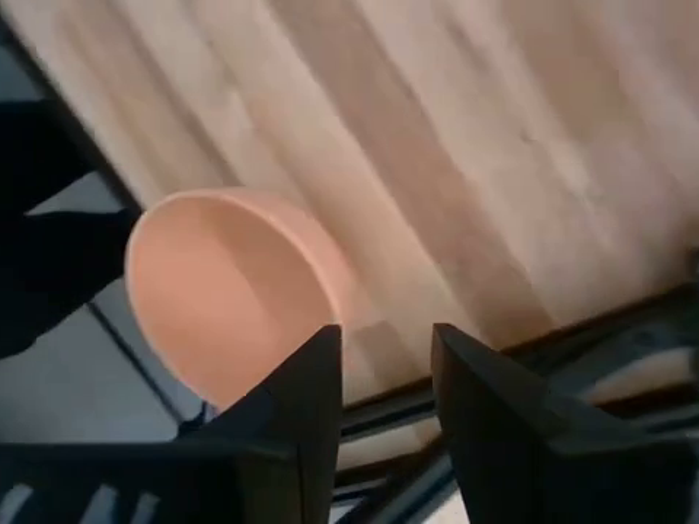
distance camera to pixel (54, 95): 37.2 cm
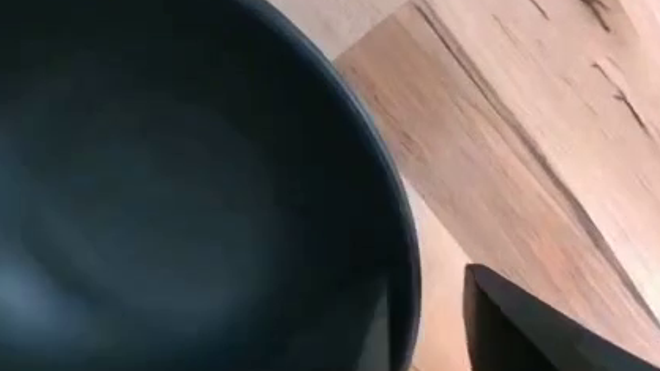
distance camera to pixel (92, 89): 14.5 cm
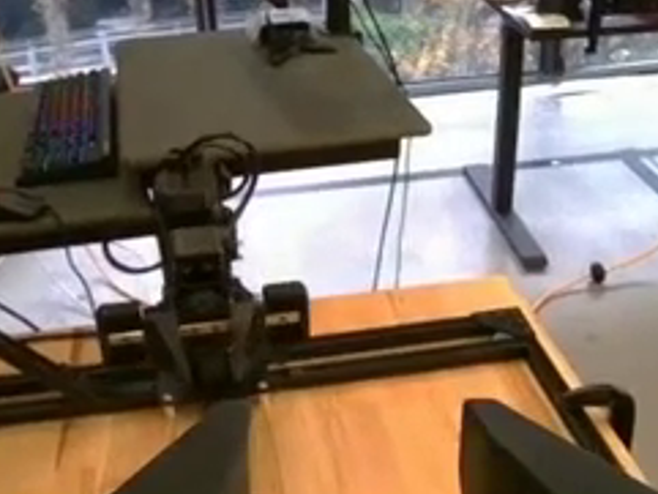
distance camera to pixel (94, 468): 91.5 cm
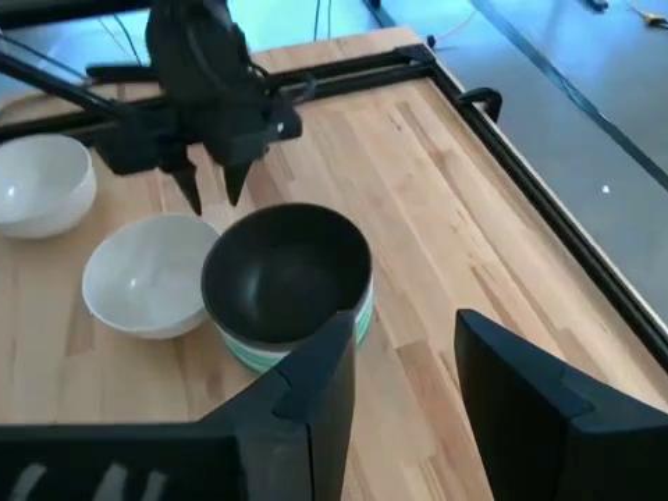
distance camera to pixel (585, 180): 186.4 cm
